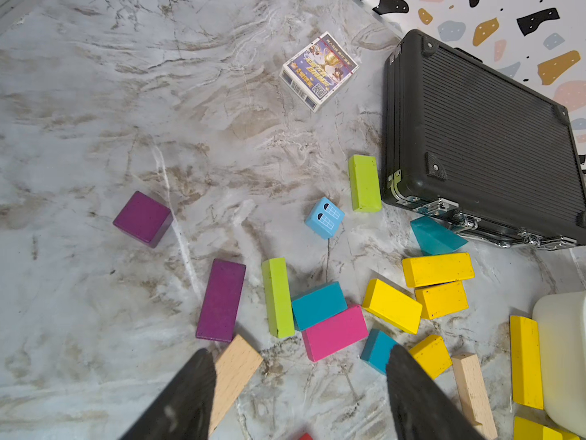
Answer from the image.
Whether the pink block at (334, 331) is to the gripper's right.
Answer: yes
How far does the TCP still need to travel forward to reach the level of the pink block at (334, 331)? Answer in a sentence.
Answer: The approach-axis offset between the TCP and the pink block at (334, 331) is 11.5 centimetres.
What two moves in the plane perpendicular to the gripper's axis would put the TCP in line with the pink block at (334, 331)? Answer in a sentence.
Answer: The alignment correction needed for the pink block at (334, 331) in gripper coordinates is 3.0 centimetres right and 12.5 centimetres down.
